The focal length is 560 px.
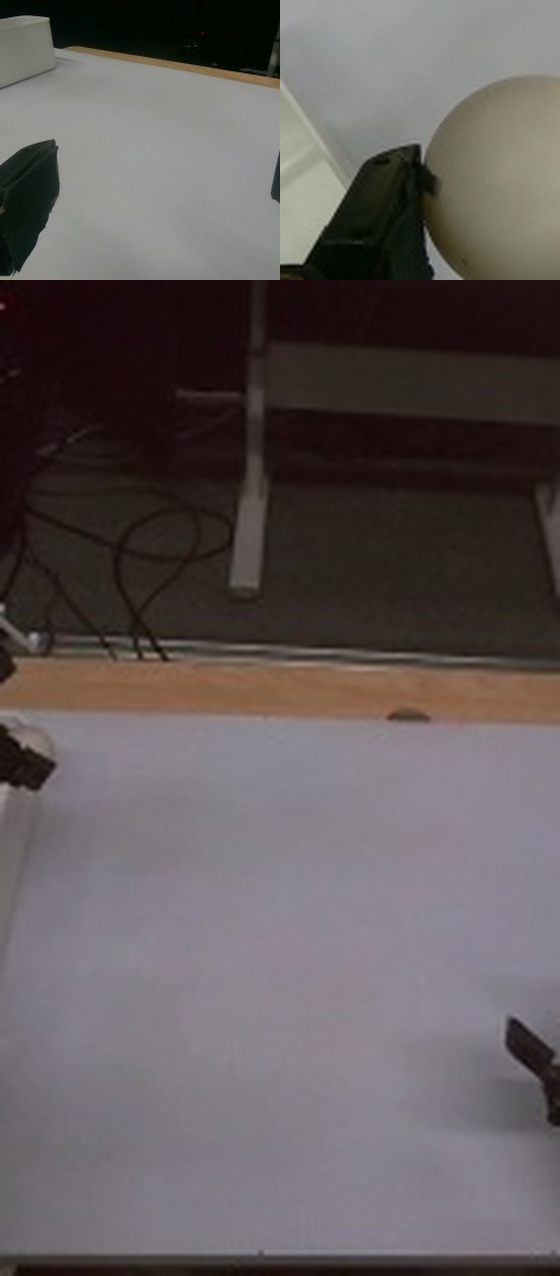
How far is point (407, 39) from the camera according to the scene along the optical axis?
323 millimetres

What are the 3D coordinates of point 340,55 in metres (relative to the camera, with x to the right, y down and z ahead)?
(-0.044, -0.047, 0.327)

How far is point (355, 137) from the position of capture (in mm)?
314

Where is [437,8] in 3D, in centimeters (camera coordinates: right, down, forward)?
(1.1, -7.4, 32.5)

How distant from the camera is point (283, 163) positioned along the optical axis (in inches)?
12.36

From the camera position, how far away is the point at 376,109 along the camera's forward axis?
0.32m

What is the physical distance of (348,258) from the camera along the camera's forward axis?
7.6 centimetres

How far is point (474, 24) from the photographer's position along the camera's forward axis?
31.9 cm

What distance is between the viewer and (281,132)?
0.31 metres

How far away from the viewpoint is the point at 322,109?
0.32m

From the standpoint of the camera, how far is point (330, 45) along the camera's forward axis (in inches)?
12.95
